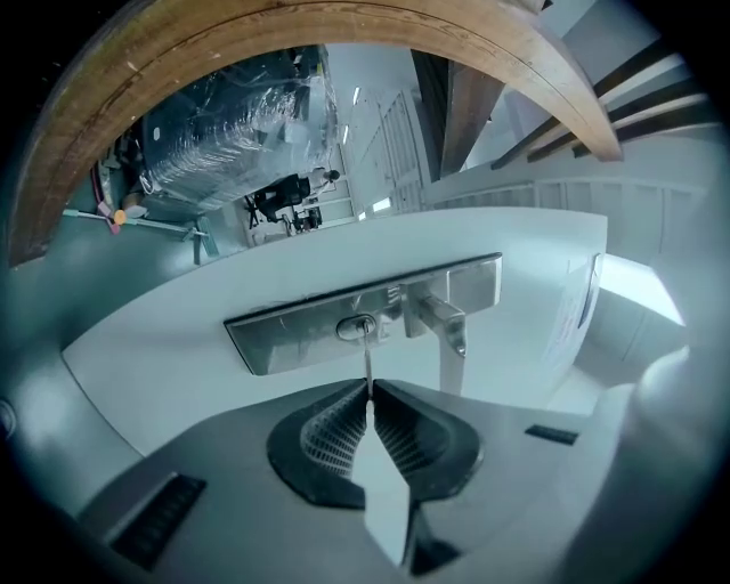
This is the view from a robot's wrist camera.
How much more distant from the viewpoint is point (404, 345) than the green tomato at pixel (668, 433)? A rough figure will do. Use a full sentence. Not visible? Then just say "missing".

missing

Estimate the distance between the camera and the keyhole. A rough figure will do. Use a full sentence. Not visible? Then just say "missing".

From the viewpoint of this photo, the keyhole is 17 cm away.

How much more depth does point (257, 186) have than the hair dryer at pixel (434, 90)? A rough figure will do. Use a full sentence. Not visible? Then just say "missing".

missing

